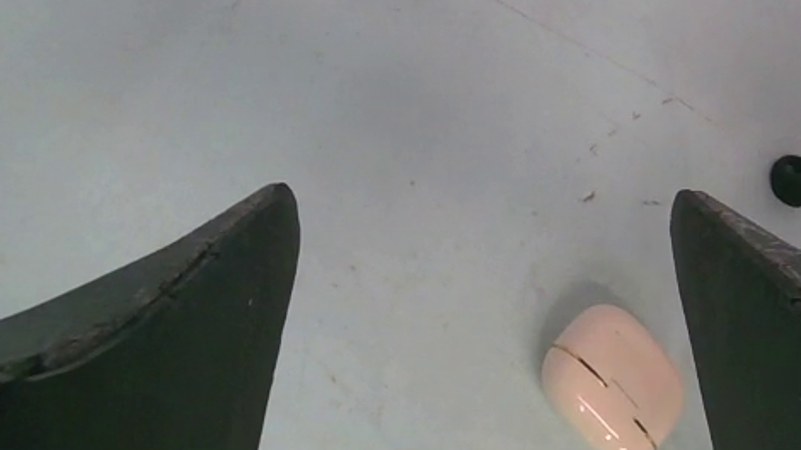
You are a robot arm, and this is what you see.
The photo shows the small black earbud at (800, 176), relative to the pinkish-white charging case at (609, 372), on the right.
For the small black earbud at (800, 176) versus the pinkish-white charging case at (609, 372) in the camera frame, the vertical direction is up.
